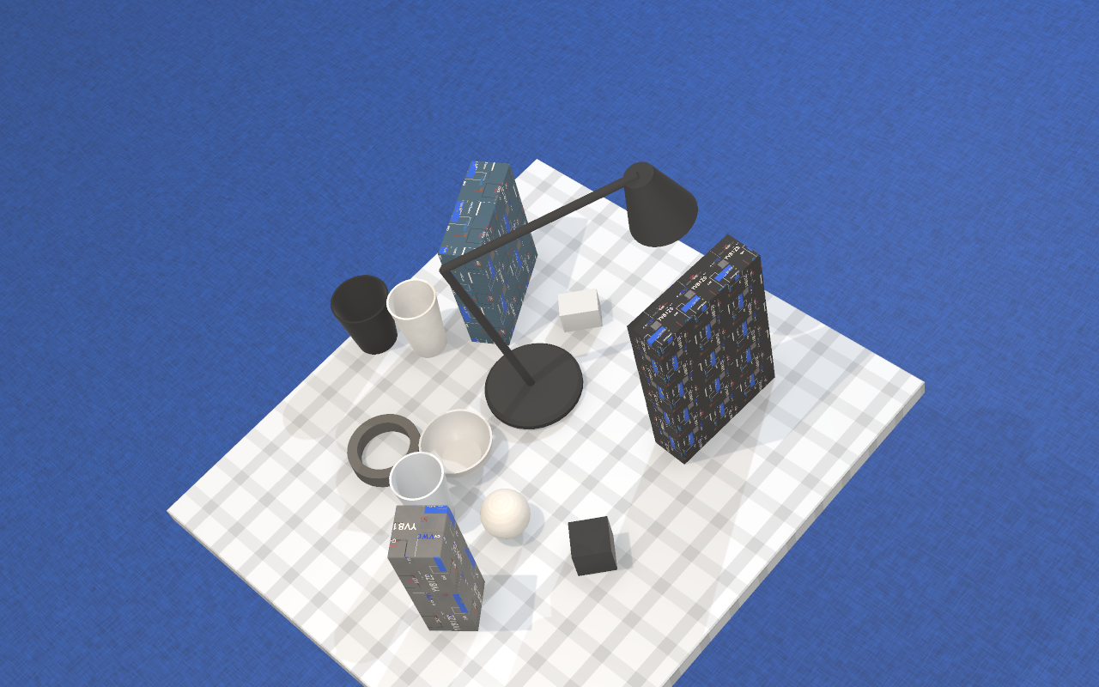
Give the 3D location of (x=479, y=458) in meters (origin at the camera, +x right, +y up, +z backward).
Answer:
(-0.097, -0.158, -2.168)

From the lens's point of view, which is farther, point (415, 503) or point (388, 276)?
point (388, 276)

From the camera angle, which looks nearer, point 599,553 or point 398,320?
point 599,553

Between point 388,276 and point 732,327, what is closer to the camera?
point 732,327

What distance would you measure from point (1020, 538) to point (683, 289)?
102.6 cm

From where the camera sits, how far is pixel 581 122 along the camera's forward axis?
337.5cm

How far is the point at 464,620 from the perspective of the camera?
2.00 metres

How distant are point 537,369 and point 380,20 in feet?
5.60

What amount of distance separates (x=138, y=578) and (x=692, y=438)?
4.285 feet

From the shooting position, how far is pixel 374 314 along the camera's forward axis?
2.23 m

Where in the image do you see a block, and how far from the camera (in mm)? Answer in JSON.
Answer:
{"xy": [579, 310], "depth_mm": 2237}

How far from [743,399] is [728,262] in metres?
0.26

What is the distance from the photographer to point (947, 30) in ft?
10.94

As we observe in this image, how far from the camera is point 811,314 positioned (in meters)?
2.98

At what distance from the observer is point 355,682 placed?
2.71 m

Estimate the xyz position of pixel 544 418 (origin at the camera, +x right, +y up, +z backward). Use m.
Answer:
(-0.007, -0.104, -2.170)

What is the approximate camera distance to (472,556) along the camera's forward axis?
2.00 m

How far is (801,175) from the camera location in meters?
3.18
